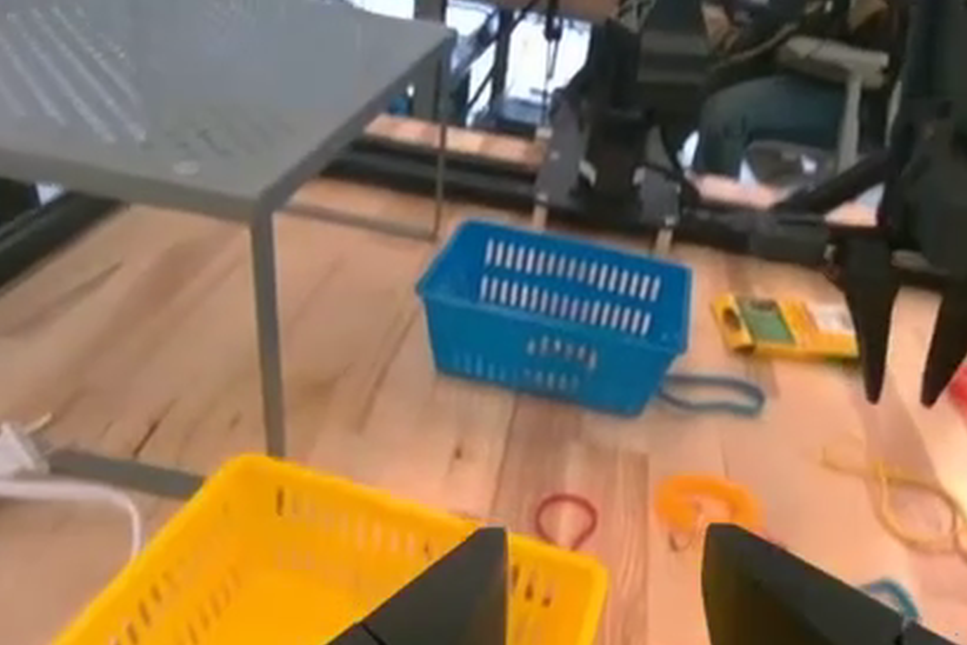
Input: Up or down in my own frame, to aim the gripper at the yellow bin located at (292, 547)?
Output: It's down in the gripper's frame.
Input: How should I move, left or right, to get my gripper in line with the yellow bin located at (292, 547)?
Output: Left, judging by the image.
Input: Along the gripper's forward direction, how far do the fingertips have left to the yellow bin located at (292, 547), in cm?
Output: The yellow bin located at (292, 547): 17.9 cm.
